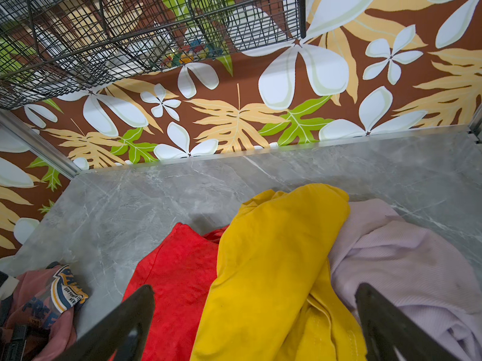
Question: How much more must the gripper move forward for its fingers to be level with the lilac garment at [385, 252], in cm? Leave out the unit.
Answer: 11.5

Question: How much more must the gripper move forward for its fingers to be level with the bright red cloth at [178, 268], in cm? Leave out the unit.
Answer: 17.4

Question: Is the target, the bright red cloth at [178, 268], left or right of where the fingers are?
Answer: left

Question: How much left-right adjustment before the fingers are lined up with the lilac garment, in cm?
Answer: right by 15.8

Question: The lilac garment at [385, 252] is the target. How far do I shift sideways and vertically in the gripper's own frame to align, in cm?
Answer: right by 15.8, then down by 9.3

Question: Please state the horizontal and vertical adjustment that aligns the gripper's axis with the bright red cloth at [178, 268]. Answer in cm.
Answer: left by 11.9, then down by 18.3

